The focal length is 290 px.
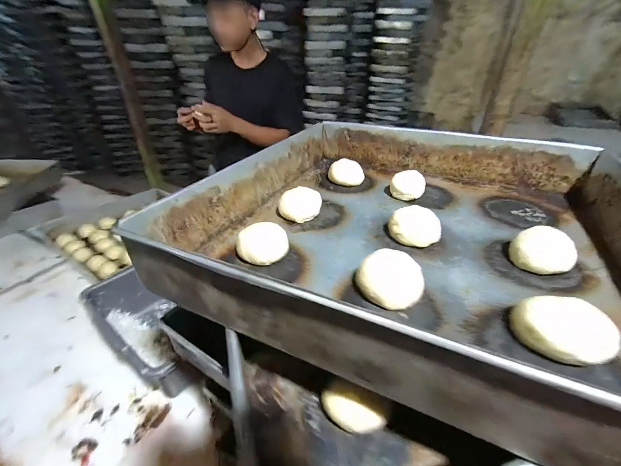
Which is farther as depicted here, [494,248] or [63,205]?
[63,205]

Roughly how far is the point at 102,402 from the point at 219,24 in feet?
3.76

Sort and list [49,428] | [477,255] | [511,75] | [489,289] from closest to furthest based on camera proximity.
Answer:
[489,289]
[477,255]
[49,428]
[511,75]

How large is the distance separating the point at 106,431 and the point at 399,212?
0.61 meters

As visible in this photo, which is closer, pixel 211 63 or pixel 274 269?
pixel 274 269

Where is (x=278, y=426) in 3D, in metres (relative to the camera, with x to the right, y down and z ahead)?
(-0.026, 0.157, 0.236)

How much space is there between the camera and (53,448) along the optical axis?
48.3cm

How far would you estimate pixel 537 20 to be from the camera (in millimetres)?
931

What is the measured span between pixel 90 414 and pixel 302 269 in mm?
545

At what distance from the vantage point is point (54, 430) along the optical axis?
0.50 meters

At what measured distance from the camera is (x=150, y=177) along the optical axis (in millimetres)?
2423

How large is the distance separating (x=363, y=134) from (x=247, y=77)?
92.0 cm

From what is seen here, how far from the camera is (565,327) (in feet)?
0.67

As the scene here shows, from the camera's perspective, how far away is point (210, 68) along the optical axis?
3.862 feet

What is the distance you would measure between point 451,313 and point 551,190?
0.32 meters

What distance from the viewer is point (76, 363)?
0.60 meters

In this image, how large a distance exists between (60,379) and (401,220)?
70.7cm

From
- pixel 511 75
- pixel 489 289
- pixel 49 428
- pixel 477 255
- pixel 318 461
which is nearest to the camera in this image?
pixel 318 461

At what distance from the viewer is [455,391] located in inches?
6.00

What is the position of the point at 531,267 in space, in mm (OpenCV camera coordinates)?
(211, 33, 278)

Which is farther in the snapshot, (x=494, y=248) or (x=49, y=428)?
(x=49, y=428)

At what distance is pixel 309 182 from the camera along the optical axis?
1.551 feet

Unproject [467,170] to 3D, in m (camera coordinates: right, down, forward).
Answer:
(0.250, -0.099, 0.462)
